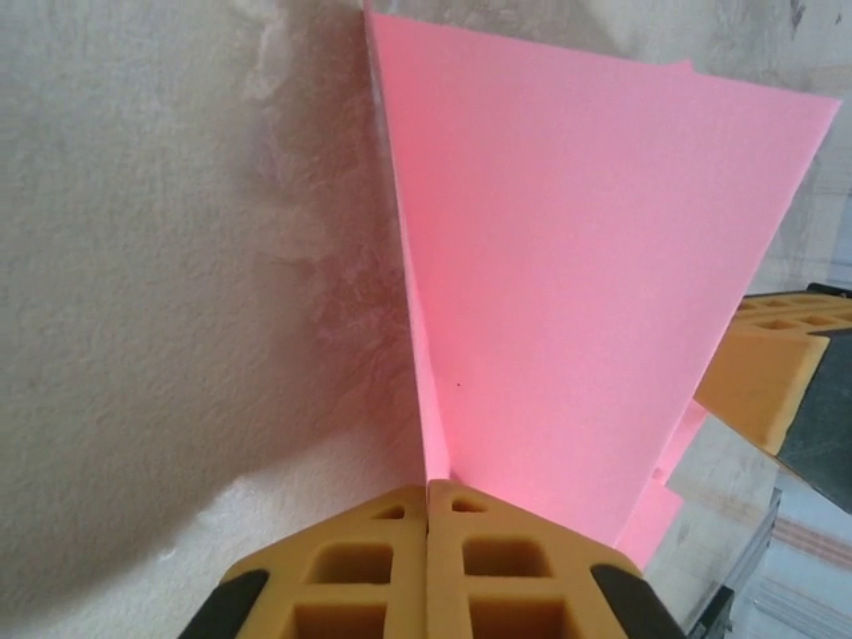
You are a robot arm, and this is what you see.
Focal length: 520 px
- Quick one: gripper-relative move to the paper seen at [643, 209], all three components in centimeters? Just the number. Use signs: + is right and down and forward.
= [+4.3, -4.6, +3.1]
